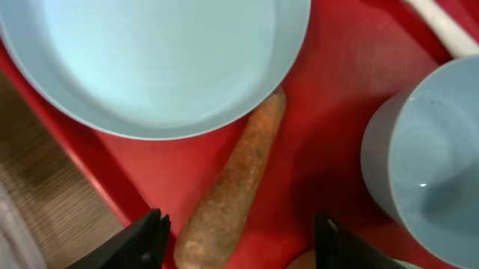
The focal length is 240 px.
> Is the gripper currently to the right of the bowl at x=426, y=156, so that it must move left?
nope
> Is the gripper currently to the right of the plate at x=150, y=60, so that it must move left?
yep
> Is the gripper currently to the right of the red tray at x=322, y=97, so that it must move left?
nope
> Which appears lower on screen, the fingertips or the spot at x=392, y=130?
the fingertips
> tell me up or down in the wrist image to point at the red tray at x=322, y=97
up
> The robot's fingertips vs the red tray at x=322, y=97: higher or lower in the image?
lower
